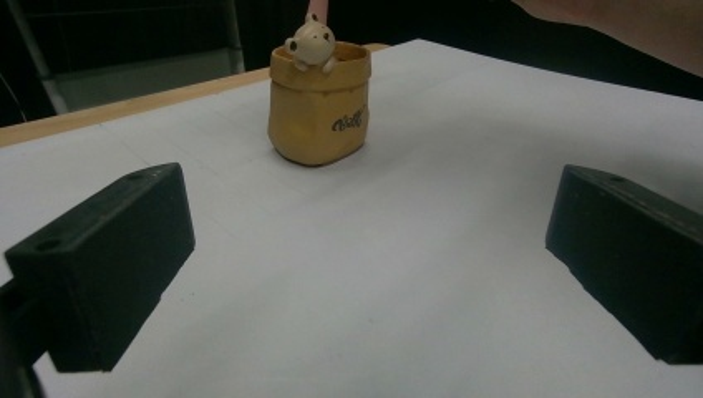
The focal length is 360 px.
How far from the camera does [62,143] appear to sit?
0.299m

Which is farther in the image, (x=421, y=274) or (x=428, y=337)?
(x=421, y=274)

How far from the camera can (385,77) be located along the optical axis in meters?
0.477

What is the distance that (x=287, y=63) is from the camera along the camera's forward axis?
246 mm

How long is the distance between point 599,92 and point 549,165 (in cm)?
24.8

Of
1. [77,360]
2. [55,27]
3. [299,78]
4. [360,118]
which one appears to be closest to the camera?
[77,360]

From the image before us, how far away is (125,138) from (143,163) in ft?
0.168

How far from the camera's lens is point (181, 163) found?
28.0 cm

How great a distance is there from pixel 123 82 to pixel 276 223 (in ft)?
5.337

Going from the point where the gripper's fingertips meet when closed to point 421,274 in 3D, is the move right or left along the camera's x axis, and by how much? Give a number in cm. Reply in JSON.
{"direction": "right", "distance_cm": 3.3}

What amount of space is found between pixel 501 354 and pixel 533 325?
0.085ft

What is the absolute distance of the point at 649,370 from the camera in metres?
0.157

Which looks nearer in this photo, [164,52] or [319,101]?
[319,101]

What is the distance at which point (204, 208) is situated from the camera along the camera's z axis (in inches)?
9.33

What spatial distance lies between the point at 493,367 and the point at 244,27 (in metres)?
1.935

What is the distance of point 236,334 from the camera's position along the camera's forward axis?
163 millimetres

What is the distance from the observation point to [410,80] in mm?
468

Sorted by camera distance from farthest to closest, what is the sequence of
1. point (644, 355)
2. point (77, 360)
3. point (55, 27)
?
point (55, 27), point (644, 355), point (77, 360)

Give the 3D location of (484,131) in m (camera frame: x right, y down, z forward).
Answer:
(0.129, -0.066, 0.351)

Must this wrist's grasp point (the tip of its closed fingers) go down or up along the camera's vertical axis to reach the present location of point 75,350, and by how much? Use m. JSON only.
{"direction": "down", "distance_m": 0.029}

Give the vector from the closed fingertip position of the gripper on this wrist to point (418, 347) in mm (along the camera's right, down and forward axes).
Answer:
(25, 71, 54)

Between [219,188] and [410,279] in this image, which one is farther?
[219,188]

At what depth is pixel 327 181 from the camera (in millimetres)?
269

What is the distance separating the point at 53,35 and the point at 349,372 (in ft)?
5.506

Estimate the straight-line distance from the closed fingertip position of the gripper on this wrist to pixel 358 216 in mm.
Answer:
130

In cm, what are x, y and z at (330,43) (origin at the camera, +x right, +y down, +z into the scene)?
(-1.4, -10.1, 23.2)

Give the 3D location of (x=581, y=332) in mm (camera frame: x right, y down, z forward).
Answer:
(110, 64, 171)
